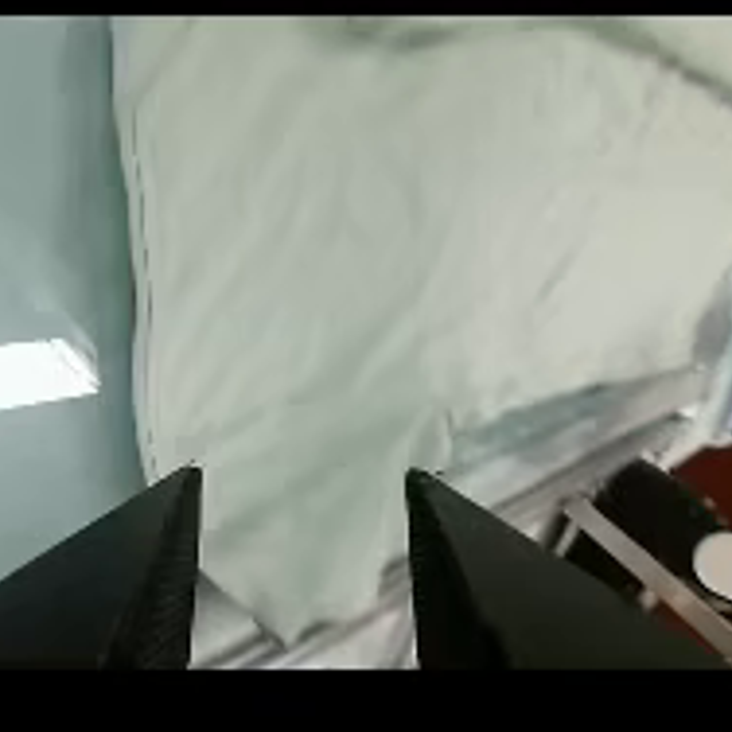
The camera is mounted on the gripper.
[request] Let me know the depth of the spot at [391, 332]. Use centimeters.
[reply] 41
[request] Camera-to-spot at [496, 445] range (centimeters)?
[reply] 58
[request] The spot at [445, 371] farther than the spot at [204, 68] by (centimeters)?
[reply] 21
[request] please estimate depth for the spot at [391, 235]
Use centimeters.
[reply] 37
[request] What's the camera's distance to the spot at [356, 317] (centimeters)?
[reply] 38
